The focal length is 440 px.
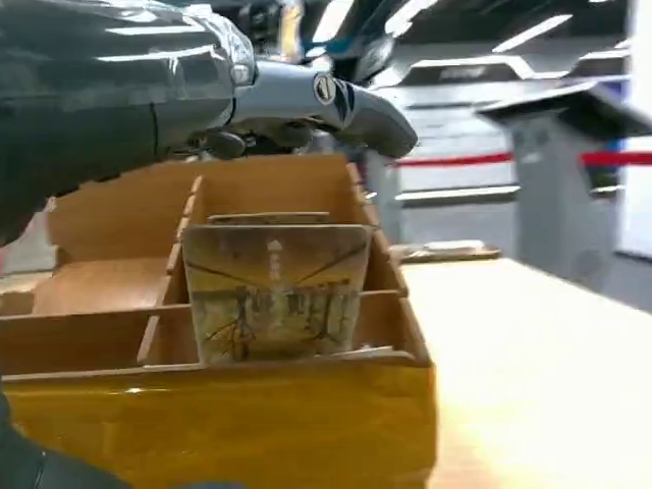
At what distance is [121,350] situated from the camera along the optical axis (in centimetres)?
17.3

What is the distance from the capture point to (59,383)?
14.0 centimetres

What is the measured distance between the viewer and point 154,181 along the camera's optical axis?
0.906ft

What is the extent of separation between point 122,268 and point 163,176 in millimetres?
65

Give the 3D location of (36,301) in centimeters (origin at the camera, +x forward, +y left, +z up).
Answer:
(24.1, 16.8, -3.3)

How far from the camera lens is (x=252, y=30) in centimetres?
203.6

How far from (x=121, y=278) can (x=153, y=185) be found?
0.062 m

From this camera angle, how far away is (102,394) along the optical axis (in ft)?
0.458

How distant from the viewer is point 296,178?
289 millimetres

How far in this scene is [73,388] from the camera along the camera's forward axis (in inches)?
5.49

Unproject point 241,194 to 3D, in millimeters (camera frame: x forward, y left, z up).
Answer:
(285, 55, 33)

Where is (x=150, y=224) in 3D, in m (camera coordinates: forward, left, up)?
(0.282, 0.115, 0.013)

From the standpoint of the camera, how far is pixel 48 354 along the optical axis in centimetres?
16.9

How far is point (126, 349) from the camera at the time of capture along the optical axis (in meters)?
0.173

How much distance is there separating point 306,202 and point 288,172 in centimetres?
2.2
